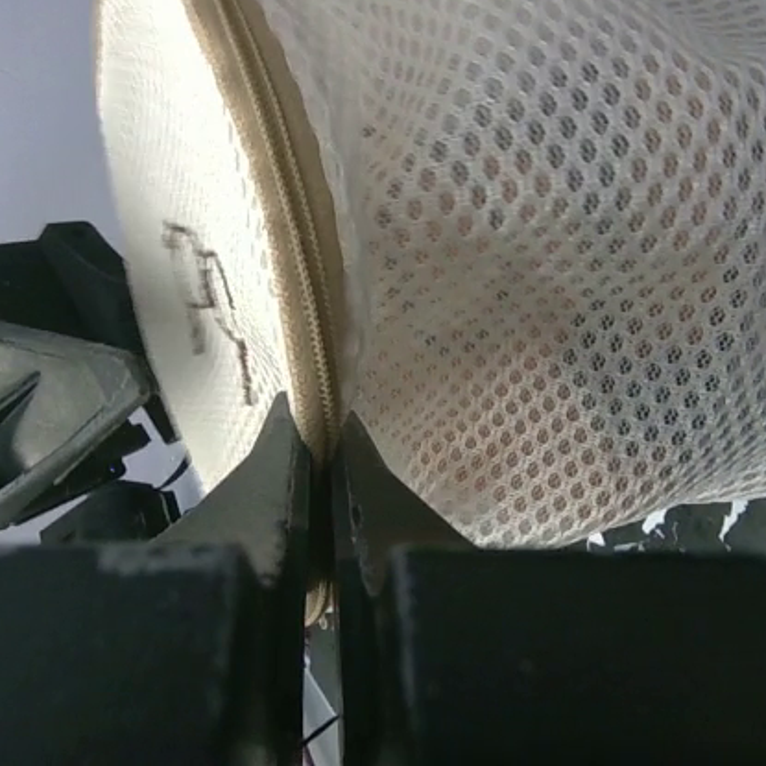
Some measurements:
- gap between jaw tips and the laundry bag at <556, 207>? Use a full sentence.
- The laundry bag at <556, 207> lies roughly 0.063m from the fingertips.
